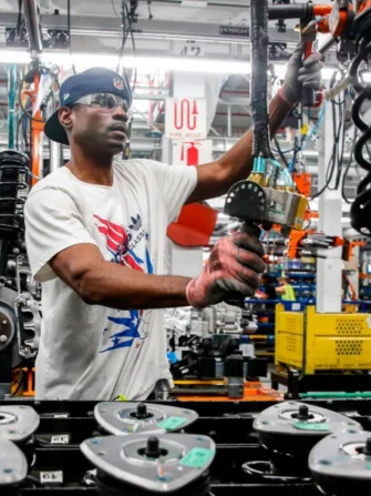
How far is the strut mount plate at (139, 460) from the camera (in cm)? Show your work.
Edge pixels: (82, 453), (215, 453)
True size ≈ 20.0 cm
Size in pixels = 215 - 82 = 133 px
Focal length ≈ 550 px
Depth = focal length · true size / size in pixels = 550 · 20.0 / 133 = 82.7 cm
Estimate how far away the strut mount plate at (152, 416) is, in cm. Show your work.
Edge pixels: (94, 416), (198, 416)
True size ≈ 21.0 cm
Size in pixels = 198 - 94 = 104 px
Depth = focal length · true size / size in pixels = 550 · 21.0 / 104 = 111.1 cm
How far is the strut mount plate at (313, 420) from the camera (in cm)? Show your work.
Edge pixels: (252, 424), (360, 424)
True size ≈ 20.9 cm
Size in pixels = 360 - 252 = 108 px
Depth = focal length · true size / size in pixels = 550 · 20.9 / 108 = 106.4 cm
